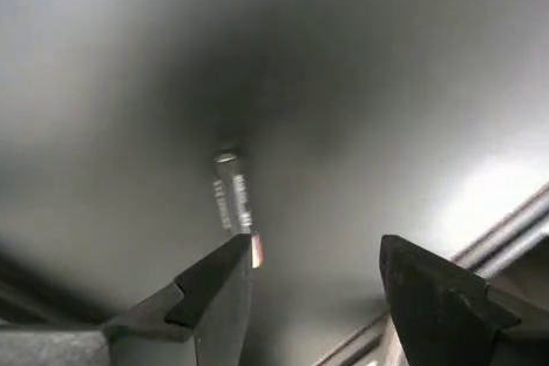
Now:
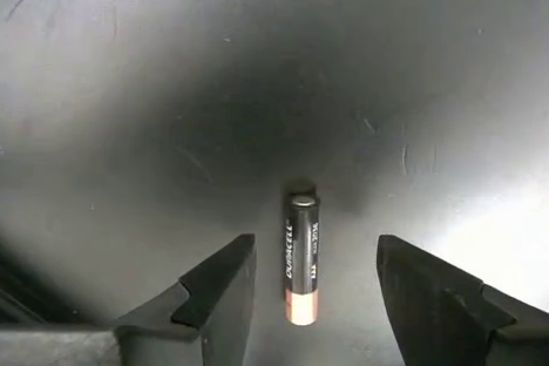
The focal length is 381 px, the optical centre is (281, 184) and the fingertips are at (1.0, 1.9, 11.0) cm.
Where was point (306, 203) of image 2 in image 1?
[227, 158]
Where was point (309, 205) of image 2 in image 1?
[230, 160]
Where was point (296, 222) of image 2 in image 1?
[221, 178]
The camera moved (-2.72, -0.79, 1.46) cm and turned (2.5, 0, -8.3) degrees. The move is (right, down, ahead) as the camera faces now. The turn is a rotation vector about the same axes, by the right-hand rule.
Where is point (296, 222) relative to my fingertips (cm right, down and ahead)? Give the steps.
Match in image 1: (221, 178)
Lens distortion: small
Corrected for the turn = (221, 178) rotated by (-2.5, 0, 8.3) degrees = (221, 186)
Shift in x = 221 − 296 = -75 px
Pixels from centre = 221 − 281 = -60 px
Depth = (focal length × move right − pixels from centre × move ahead) / shift = (381 × (-2.72) − (-60) × 1.46) / (-75) = (-1036.32 − (-87.6)) / (-75) = -948.72 / (-75) = 12.6 cm
Right of the camera = (x − centre x) × depth / focal length = (296 − 281) × 12.6 / 381 = 0.5 cm
Down from the camera = (y − centre y) × depth / focal length = (222 − 184) × 12.6 / 381 = 1.3 cm
From the fingertips = (right, down, depth) − fingertips = (0.5, 1.3, 12.6) − (1.0, 1.9, 11.0) = (-0.5, -0.6, 1.6) cm
Between the fingers? no
